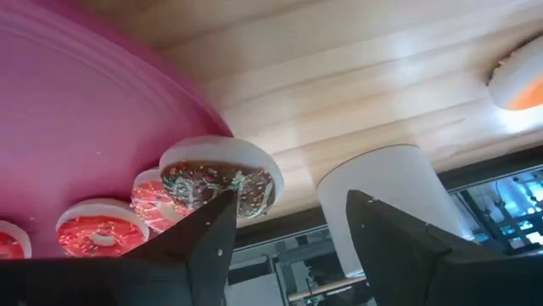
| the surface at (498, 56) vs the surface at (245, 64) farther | the surface at (498, 56) |
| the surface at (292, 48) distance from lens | 10.5cm |
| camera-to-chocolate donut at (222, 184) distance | 10.3cm |
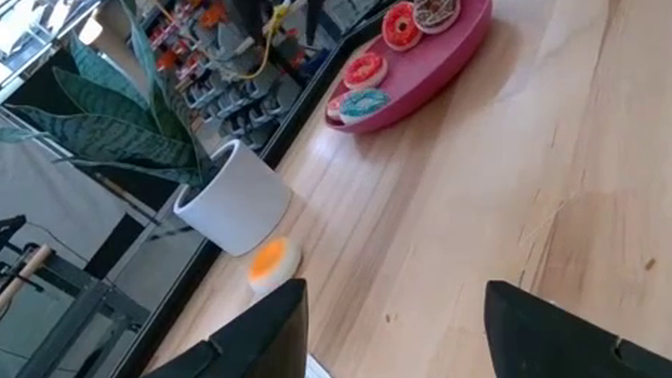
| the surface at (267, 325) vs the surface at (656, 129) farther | the surface at (656, 129) |
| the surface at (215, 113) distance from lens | 333.3cm |
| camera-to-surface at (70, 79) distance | 39.7cm |
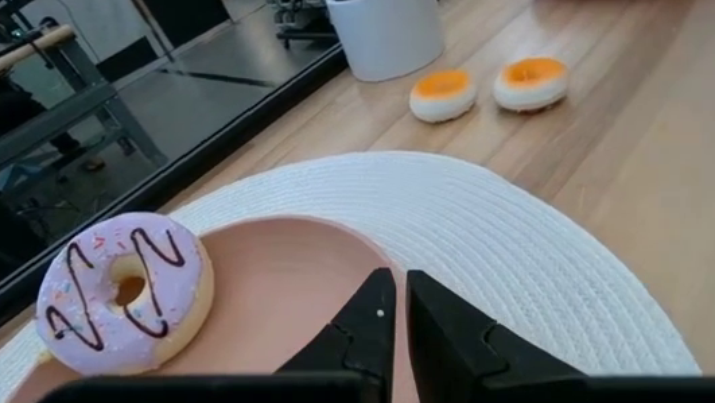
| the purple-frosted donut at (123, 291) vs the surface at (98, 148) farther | the surface at (98, 148) |
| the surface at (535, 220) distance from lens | 21.4cm |
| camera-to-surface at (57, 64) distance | 206.4cm |
